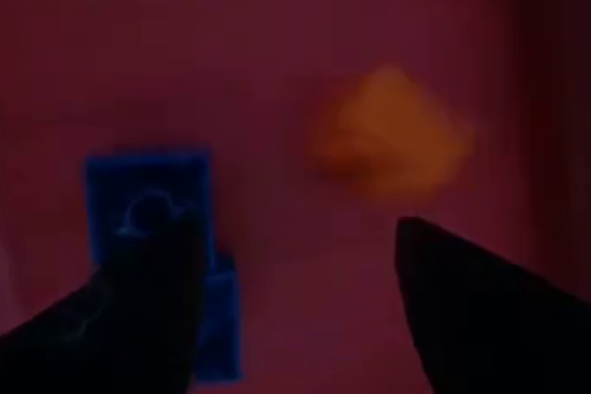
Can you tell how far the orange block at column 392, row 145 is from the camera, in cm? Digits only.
18

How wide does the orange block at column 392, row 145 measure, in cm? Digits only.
4

